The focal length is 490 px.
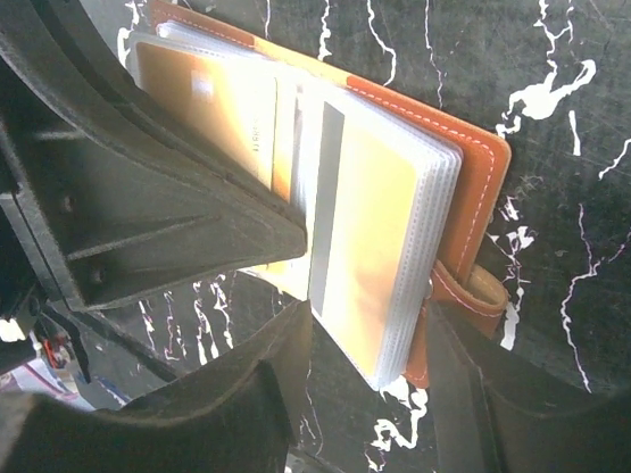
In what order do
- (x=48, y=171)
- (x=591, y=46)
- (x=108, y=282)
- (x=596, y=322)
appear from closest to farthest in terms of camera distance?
(x=591, y=46)
(x=596, y=322)
(x=48, y=171)
(x=108, y=282)

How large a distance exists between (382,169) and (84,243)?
97 millimetres

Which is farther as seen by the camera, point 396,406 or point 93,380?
point 93,380

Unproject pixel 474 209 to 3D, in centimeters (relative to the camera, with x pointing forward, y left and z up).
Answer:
(13.9, -4.6, 0.8)

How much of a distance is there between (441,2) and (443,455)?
4.50 inches

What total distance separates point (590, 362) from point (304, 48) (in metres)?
0.136

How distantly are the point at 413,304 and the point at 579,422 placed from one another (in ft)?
0.374

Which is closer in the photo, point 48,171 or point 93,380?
point 48,171

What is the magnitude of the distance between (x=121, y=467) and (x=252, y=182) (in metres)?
0.145

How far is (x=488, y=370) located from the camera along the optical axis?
84 millimetres

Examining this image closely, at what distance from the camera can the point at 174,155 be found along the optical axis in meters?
0.165

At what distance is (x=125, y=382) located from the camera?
456 millimetres

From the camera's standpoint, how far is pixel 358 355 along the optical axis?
17.5 cm

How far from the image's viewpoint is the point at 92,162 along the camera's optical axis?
15.8cm

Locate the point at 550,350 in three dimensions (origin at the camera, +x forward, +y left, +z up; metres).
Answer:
(0.145, -0.073, -0.035)

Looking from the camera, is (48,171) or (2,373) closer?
(48,171)

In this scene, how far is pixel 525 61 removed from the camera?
0.393 ft

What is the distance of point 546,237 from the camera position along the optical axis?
0.133m

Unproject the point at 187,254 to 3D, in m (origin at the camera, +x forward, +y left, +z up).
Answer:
(0.184, 0.046, -0.006)

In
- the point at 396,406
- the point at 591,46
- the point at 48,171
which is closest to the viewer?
the point at 591,46

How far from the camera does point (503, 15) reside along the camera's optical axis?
12.0 centimetres

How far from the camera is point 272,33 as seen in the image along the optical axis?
17.6cm

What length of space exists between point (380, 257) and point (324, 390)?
11.1 cm
